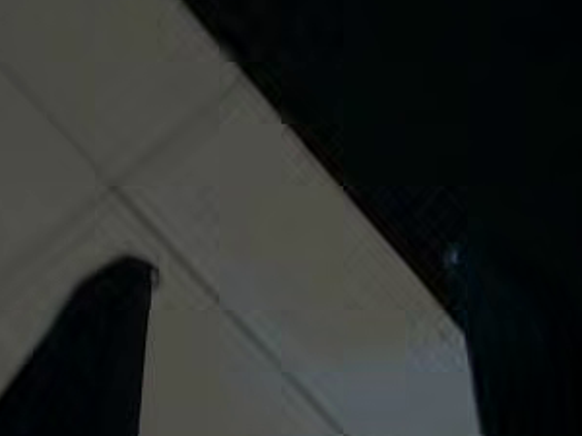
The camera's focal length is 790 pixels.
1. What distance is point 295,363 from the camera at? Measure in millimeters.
786 millimeters.
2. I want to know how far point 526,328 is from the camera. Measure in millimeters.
90 millimeters.
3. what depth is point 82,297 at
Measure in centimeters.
9.7 centimeters.
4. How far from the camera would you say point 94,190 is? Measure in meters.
0.747 meters.
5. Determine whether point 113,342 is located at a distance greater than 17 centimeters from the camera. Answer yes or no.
No.
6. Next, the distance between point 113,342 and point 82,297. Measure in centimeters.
1.3 centimeters.
